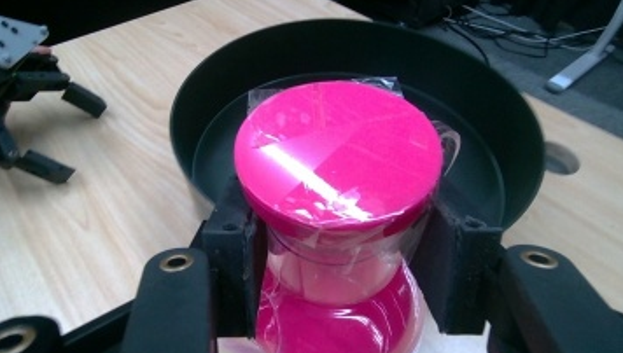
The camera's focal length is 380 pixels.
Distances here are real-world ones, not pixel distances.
<question>how far is it point (44, 184) to point (314, 4)</question>
<answer>46 centimeters</answer>
<question>Distance of the pink hourglass seen at (338, 222) relative to point (462, 296)?</question>
<answer>3 centimeters</answer>
<question>What is the distance between the camera and the pink hourglass seen at (338, 222)?</question>
<answer>7 centimeters</answer>
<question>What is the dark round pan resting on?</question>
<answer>The dark round pan is on a light wooden table.</answer>
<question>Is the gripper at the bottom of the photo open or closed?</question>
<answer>Partly open, gripping an object</answer>
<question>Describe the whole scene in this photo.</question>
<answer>A black gripper holds a pink and clear object, partly covered in clear plastic, in front of a dark round pan on a light wooden table. Part of another robot gripper is visible at the upper left. Some cables and a grey floor can be seen in the background at the upper right.</answer>
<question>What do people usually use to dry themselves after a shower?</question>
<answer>A towel</answer>
